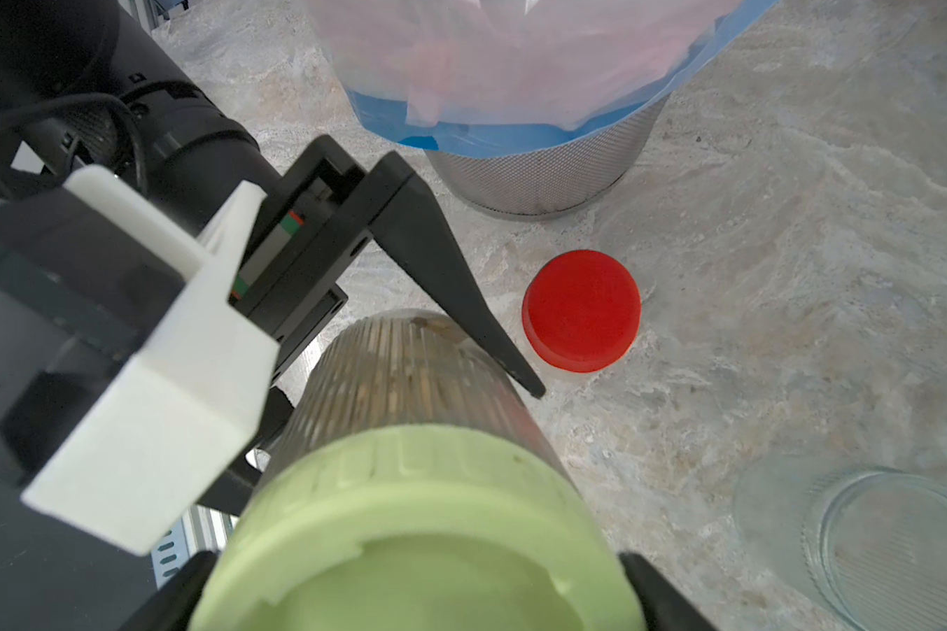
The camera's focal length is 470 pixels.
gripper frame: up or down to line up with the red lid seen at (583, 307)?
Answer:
Move down.
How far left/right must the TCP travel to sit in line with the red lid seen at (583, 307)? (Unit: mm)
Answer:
Estimate: 94 mm right.
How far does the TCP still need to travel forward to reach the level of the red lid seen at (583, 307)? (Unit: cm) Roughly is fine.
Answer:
20 cm.
